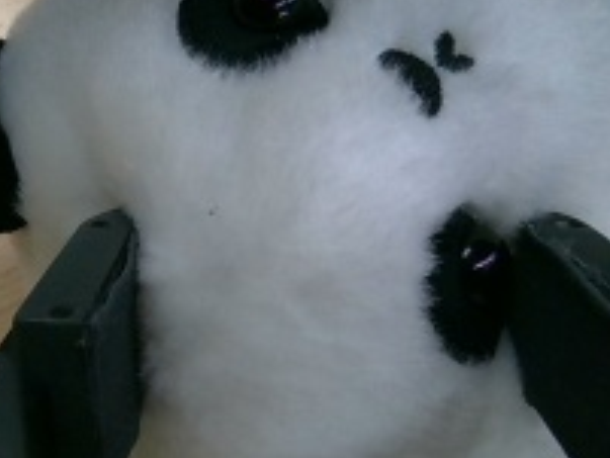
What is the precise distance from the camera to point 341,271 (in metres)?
0.084

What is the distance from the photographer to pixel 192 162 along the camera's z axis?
9.3cm

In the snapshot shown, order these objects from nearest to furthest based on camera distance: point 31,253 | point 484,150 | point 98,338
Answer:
1. point 98,338
2. point 484,150
3. point 31,253

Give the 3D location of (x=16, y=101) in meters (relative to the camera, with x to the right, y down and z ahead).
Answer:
(-0.044, -0.020, 0.099)

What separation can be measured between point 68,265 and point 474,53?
66 mm

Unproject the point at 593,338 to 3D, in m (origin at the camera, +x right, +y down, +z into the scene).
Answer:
(0.031, 0.012, 0.073)

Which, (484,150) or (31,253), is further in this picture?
(31,253)

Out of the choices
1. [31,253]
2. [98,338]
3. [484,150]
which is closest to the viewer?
[98,338]

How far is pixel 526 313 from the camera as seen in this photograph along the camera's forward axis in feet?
0.286

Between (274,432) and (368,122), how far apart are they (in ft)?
0.147

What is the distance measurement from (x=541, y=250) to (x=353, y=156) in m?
0.028

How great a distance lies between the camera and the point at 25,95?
9.8 centimetres

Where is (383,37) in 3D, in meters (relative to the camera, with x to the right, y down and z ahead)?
(0.011, -0.028, 0.099)

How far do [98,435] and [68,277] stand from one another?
18 millimetres

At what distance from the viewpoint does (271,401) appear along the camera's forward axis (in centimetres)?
8.5

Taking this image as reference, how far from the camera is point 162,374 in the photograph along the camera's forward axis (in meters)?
0.088

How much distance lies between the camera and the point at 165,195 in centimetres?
8.9

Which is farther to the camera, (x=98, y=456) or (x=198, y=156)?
(x=198, y=156)

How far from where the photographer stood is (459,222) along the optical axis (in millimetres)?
89

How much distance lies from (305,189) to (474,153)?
0.076ft

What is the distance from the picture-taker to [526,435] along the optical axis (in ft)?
0.300
